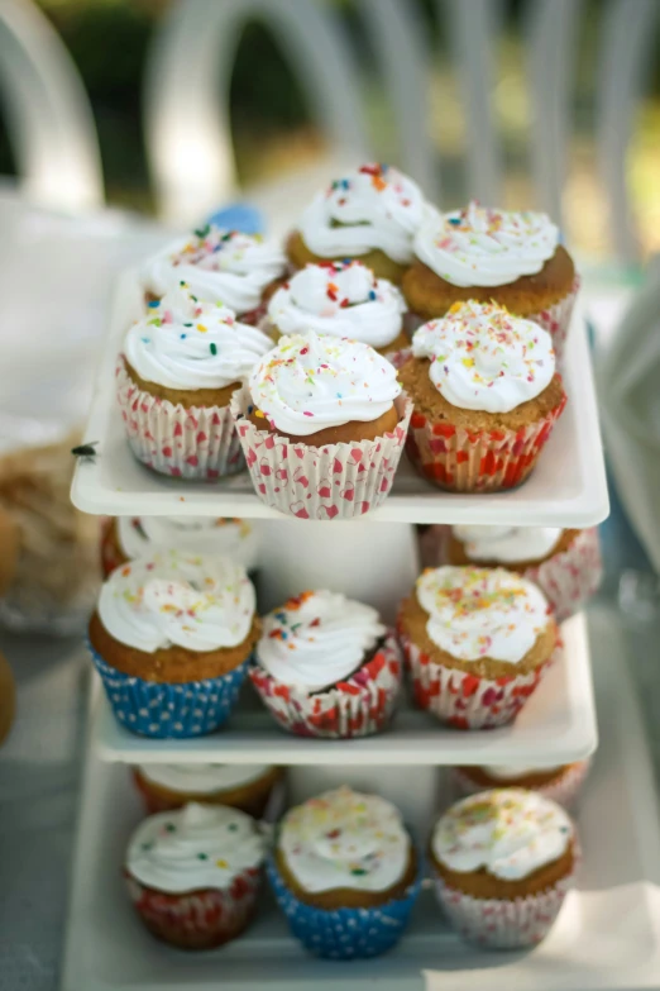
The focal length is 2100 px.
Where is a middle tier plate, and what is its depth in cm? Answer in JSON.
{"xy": [407, 735], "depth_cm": 94.6}
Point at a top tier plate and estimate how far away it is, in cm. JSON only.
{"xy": [409, 499], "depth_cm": 88.7}
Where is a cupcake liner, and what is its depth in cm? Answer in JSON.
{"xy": [320, 468], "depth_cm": 86.7}
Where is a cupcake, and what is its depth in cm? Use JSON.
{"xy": [185, 385], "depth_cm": 89.3}
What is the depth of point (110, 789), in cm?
107.3
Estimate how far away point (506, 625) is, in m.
0.95
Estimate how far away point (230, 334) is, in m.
0.90
